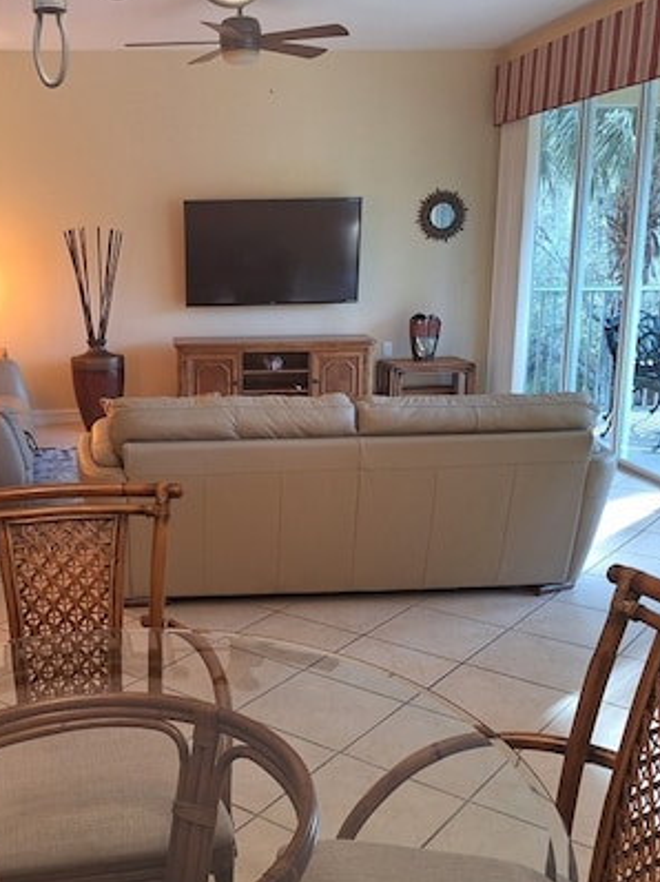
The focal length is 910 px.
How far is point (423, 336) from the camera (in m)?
6.883
